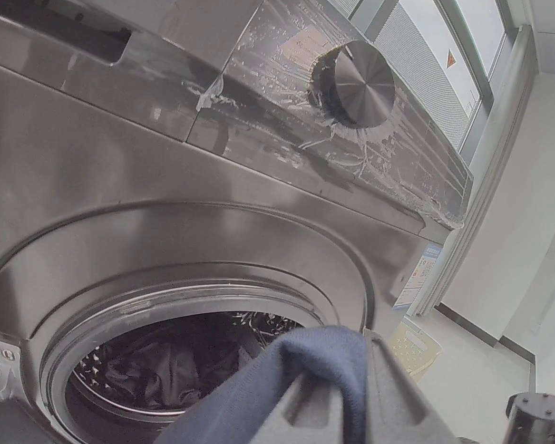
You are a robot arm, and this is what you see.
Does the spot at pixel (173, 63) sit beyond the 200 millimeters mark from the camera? No.
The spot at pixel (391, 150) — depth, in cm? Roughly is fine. 18 centimeters.
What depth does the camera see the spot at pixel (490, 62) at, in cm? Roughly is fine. 132 centimeters.
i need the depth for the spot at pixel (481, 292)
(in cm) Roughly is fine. 172 centimeters.
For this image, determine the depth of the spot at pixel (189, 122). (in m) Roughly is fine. 0.12 meters.
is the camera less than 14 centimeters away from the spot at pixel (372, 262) No.
